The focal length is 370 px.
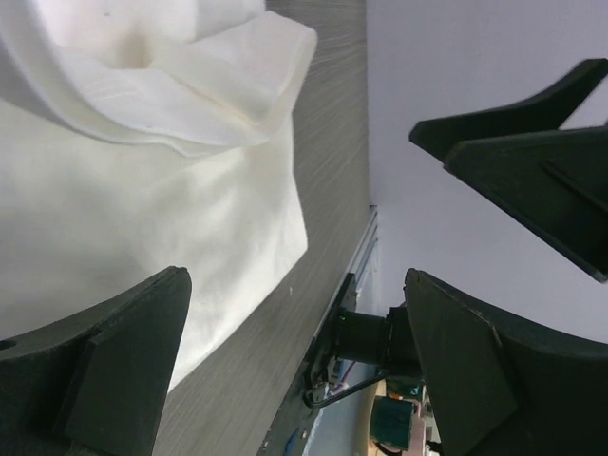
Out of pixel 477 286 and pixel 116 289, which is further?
pixel 477 286

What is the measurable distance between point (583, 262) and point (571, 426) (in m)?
0.118

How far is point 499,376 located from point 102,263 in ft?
0.488

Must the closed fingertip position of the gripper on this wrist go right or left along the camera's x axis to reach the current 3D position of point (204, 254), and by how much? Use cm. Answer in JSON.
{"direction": "left", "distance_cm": 4.6}

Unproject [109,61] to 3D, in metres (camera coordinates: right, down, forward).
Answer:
(-0.076, -0.066, 0.144)

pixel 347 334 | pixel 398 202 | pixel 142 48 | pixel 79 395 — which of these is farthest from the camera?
pixel 398 202

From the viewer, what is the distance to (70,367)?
2.85 inches

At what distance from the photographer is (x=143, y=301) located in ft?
0.346

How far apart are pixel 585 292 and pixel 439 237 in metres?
0.255

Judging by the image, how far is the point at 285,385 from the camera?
36.5 centimetres

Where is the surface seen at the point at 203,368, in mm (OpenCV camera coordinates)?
(-63, 86, 231)

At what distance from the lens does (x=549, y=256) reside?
24.97 inches

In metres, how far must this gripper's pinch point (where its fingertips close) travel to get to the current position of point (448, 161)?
0.080

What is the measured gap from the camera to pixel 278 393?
35.1cm

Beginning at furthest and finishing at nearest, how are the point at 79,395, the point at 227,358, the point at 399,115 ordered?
1. the point at 399,115
2. the point at 227,358
3. the point at 79,395

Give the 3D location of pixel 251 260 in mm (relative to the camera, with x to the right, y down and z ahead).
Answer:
(-30, 17, 206)

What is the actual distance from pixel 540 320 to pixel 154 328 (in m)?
0.763

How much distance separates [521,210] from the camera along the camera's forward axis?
15.8 centimetres

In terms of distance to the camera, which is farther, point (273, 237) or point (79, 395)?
point (273, 237)

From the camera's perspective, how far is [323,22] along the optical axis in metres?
0.376

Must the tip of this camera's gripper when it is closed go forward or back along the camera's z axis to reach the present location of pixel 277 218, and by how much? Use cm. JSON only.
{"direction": "forward", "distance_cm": 8.5}

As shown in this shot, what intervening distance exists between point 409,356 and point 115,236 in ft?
1.192

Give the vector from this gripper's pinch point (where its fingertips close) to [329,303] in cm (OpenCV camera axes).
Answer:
(3.5, 7.7, 33.4)

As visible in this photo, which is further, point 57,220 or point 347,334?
point 347,334

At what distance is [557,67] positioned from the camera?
515 mm

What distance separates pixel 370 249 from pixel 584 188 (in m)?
0.541

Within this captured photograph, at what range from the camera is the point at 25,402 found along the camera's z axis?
0.061 meters
